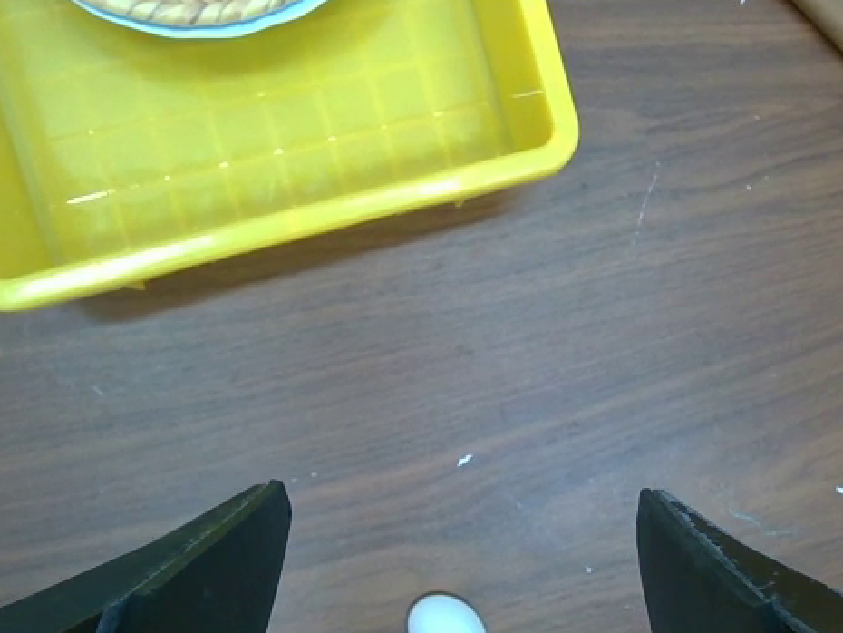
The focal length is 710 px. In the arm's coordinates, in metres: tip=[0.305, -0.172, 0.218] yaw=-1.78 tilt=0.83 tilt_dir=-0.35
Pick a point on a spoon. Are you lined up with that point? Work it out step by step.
Spoon: at (445, 628)
Going straight down, the gripper lands at: (412, 426)
Gap right in the image ≈ 0.016 m
Gap up in the image ≈ -0.100 m
Image right, in the arm's axes = (cos(yaw), sin(yaw)) = (cos(-1.78), sin(-1.78)) = (-0.208, -0.978)
Image up, in the arm's axes = (-sin(yaw), cos(yaw)) = (0.978, -0.208)
Move = gap right × image right + gap up × image up = 0.016 × (-0.208, -0.978) + (-0.100) × (0.978, -0.208) = (-0.101, 0.005) m
Target = tip + move = (0.305, -0.172) + (-0.101, 0.005) = (0.204, -0.167) m
Distance to move = √((-0.101)² + 0.005²) = 0.101 m
Lined up (within 0.02 m)? 0.101 ≥ 0.02, so no
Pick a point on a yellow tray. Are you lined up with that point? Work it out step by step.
Yellow tray: at (91, 156)
Going straight down, the gripper lands at: (412, 426)
Gap right in the image ≈ -0.146 m
Gap up in the image ≈ 0.123 m
Image right, in the arm's axes = (cos(yaw), sin(yaw)) = (cos(-1.78), sin(-1.78)) = (-0.208, -0.978)
Image up, in the arm's axes = (-sin(yaw), cos(yaw)) = (0.978, -0.208)
Move = gap right × image right + gap up × image up = -0.146 × (-0.208, -0.978) + 0.123 × (0.978, -0.208) = (0.151, 0.117) m
Target = tip + move = (0.305, -0.172) + (0.151, 0.117) = (0.456, -0.055) m
Distance to move = √(0.151² + 0.117²) = 0.191 m
Lined up (within 0.02 m)? 0.191 ≥ 0.02, so no
